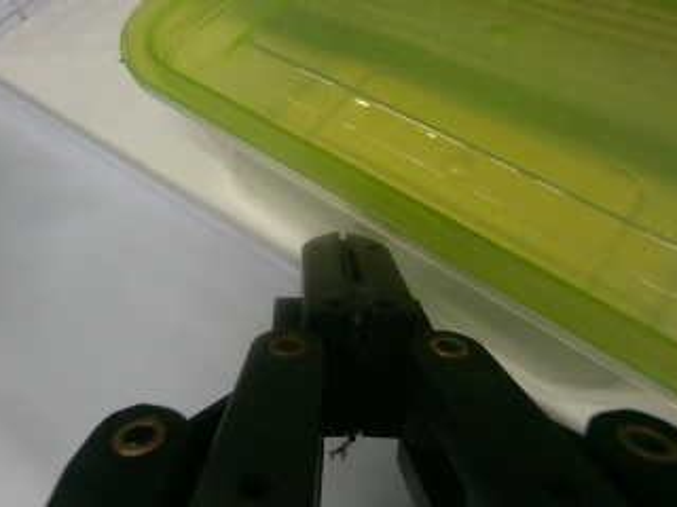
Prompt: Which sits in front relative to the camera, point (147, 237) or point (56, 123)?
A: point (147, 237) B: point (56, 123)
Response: A

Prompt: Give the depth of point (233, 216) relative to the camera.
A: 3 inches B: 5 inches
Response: B

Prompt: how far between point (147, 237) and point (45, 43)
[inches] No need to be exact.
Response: 4 inches

